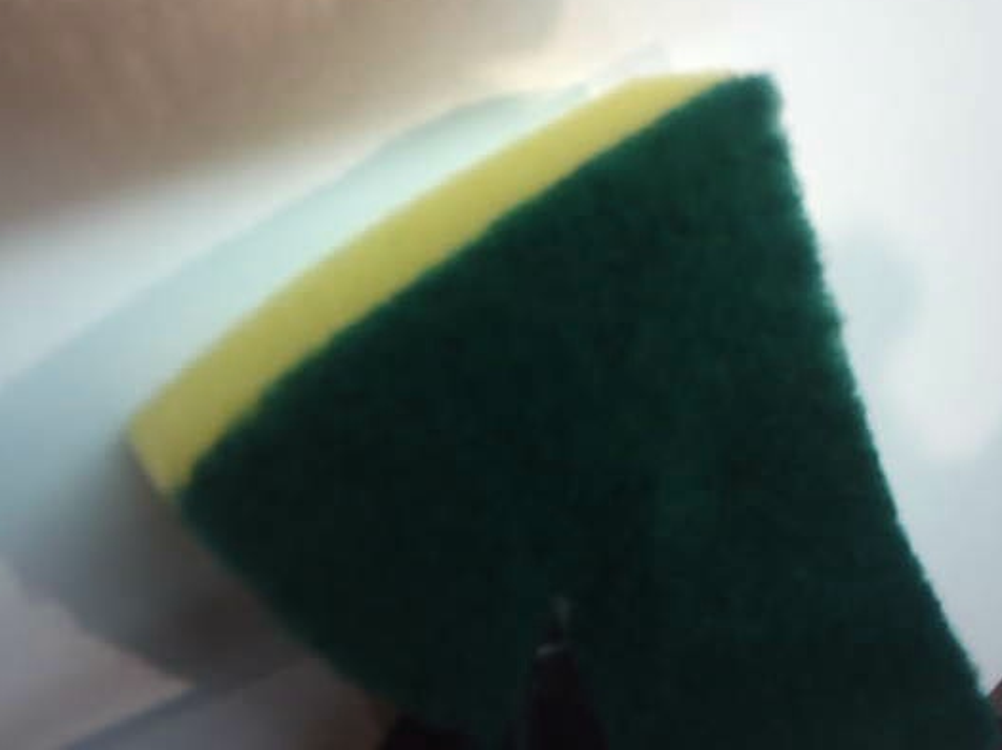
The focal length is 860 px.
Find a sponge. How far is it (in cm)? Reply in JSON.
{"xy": [567, 382], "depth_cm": 8.4}
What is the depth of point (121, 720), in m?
0.09
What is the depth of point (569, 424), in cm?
8.4
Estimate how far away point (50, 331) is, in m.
0.08
